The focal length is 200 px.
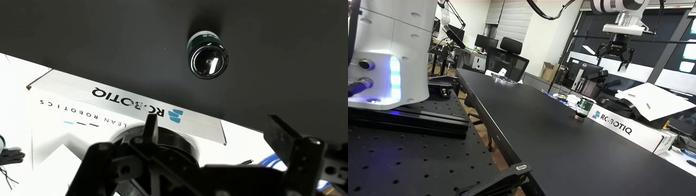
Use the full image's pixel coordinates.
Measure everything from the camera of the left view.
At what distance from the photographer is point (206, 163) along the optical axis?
1.519ft

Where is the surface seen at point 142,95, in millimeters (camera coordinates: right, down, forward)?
(-78, -8, 482)

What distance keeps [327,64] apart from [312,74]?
3.4 cm

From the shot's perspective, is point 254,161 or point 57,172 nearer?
point 57,172

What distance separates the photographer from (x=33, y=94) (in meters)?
0.382

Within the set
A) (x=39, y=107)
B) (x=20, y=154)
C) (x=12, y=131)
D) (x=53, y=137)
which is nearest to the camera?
(x=39, y=107)

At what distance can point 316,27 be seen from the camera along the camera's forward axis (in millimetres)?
396

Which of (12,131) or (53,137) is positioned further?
(12,131)

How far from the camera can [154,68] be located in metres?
0.444

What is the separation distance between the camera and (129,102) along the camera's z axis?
442 mm

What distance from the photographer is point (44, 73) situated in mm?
456

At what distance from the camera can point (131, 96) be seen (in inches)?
18.13

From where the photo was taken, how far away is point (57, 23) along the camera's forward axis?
0.397 m

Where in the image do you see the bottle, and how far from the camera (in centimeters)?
(208, 61), 31.2 centimeters

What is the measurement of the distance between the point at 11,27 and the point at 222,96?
47.4 centimetres

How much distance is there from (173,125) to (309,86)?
33.2cm

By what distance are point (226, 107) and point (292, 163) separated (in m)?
0.417

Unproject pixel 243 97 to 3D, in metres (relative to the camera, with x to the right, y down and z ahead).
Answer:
(0.165, -0.004, 0.482)
